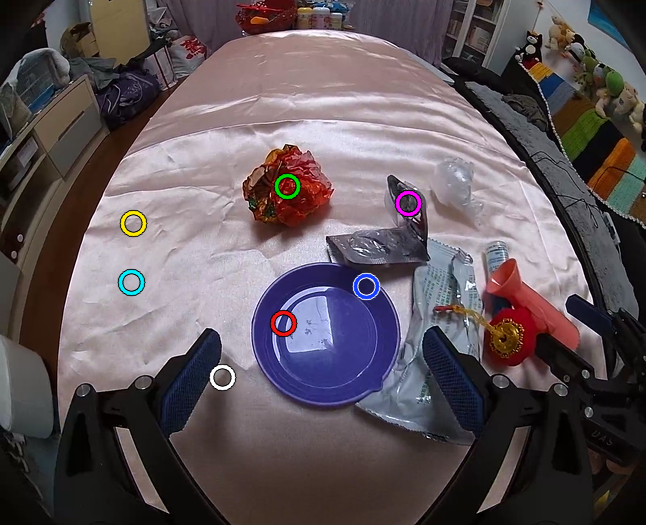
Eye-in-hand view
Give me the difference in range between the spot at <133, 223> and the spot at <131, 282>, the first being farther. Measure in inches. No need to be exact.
1
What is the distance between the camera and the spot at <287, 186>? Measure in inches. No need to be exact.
6
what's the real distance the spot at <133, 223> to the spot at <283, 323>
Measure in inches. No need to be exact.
6
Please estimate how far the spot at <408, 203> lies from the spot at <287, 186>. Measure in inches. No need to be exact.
3
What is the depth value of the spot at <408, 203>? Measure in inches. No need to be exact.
5
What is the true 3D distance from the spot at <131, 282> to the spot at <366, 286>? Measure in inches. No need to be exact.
6
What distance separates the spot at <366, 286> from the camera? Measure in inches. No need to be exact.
6
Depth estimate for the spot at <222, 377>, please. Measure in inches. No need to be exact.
5
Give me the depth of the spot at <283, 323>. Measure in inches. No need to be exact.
5
